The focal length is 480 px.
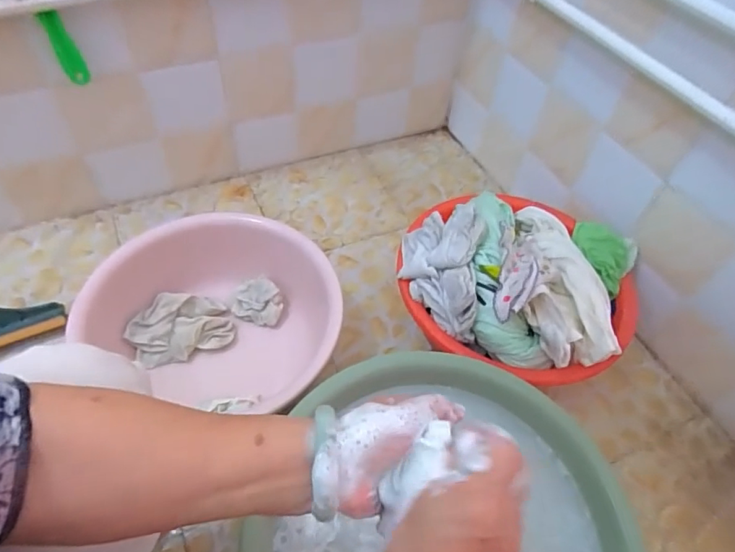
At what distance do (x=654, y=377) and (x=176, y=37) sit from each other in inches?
41.33

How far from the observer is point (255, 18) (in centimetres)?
87.5

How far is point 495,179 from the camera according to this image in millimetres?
1166

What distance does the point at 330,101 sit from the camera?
1.077 meters

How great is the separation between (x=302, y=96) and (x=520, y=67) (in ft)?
1.525

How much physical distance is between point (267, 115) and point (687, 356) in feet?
3.086

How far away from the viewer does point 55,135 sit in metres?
0.887

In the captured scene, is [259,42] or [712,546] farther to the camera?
[259,42]

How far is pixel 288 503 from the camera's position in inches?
12.69

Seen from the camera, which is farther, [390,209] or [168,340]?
[390,209]

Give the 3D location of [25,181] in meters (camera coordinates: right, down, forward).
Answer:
(-0.660, -0.183, 0.930)

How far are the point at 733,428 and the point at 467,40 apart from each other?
0.890 metres

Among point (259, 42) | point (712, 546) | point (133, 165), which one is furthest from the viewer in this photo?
point (133, 165)

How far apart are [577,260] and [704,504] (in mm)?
408

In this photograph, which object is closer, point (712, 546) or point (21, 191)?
point (712, 546)

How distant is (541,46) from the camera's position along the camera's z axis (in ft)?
3.136

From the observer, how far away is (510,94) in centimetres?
106.2

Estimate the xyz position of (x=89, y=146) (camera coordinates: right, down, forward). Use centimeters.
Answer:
(-53.6, -25.0, 92.9)

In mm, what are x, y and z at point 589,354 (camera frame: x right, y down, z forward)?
(318, 112, 692)

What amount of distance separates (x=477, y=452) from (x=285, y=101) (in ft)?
2.975

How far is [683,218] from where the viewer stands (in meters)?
0.785

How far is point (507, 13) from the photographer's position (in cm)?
96.7

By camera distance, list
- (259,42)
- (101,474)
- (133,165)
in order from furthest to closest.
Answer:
(133,165) > (259,42) > (101,474)
